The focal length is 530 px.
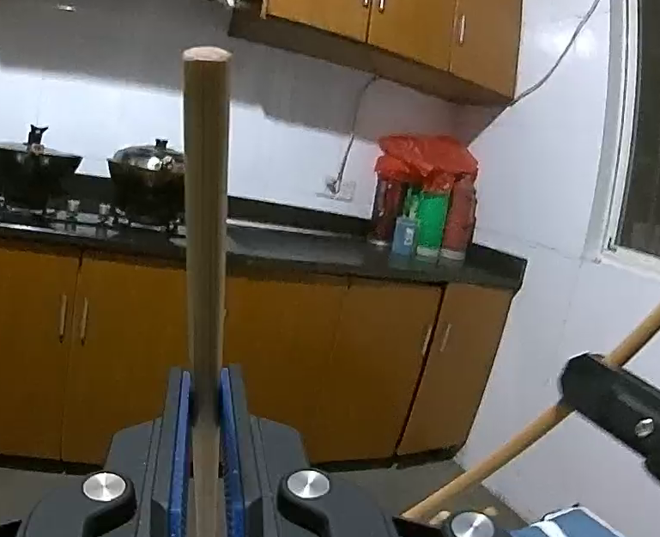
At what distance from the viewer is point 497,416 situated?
79.56 inches

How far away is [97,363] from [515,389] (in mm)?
1520

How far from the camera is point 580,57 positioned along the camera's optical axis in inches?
69.89

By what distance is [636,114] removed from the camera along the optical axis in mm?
1674

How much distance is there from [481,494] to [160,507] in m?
2.15

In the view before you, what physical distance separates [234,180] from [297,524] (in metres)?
2.01

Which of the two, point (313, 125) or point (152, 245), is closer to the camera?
point (152, 245)

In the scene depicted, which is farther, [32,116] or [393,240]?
[393,240]

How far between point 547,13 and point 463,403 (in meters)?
1.61

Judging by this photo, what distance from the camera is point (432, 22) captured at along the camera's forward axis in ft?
6.02

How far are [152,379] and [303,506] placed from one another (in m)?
1.49

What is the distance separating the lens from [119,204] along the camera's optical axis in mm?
1599

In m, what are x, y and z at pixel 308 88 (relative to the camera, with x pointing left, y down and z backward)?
(0.068, -0.722, -2.066)

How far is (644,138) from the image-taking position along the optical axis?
1.67 m

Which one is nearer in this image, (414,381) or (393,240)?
(414,381)

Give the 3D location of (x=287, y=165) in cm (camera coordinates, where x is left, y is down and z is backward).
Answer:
(16.6, -41.1, -209.5)

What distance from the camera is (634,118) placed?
1670 millimetres

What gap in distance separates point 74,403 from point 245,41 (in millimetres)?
1447

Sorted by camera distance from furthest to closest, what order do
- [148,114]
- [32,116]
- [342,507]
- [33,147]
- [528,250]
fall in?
[528,250] > [148,114] > [32,116] > [33,147] > [342,507]

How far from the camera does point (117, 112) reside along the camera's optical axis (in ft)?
5.72

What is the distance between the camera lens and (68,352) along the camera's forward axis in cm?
131.8

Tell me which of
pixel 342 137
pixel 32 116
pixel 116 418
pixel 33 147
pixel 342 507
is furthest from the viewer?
pixel 342 137

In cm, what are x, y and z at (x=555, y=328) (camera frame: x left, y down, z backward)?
(-84.7, 22.1, -183.4)
